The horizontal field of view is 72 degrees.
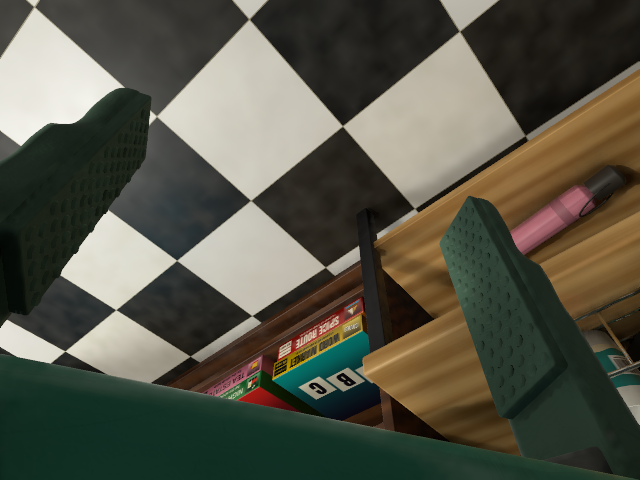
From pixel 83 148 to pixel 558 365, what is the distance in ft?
0.37

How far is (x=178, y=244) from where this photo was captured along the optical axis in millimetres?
1048

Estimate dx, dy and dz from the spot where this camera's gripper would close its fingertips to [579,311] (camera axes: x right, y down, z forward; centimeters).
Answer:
(33.5, 11.2, 41.4)

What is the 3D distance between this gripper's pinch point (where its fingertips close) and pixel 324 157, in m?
0.78

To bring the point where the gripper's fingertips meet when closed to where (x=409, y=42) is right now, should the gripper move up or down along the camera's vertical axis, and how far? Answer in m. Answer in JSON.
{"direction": "up", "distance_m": 0.330}

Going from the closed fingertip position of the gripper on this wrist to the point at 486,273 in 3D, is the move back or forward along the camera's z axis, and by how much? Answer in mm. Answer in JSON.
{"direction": "back", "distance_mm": 21}

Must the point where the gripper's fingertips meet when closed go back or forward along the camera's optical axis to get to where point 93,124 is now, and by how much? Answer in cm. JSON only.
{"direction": "back", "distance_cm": 3.9}

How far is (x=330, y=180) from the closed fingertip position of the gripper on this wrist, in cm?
80.4

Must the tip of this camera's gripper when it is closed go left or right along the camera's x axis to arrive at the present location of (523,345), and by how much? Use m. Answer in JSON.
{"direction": "right", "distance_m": 0.051}

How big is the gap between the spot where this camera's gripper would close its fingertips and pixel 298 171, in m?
0.80

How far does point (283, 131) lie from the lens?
2.875 ft

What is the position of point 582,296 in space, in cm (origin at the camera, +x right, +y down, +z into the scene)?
(32.6, 7.0, 54.3)

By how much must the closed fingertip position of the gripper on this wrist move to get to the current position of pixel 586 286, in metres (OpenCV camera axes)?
(0.328, 0.077, 0.388)

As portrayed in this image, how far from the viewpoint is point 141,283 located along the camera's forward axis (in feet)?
3.69

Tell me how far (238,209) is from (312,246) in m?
0.20

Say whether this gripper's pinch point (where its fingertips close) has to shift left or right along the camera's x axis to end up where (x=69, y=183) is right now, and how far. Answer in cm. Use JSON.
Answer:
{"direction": "left", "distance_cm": 4.7}

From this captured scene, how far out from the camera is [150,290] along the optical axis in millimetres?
1138

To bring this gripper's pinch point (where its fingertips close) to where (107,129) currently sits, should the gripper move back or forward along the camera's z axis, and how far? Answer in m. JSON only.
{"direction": "back", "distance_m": 0.038}

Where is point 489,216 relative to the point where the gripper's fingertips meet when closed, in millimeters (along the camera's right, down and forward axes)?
(57, 13, -6)

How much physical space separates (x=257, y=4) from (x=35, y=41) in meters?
0.41
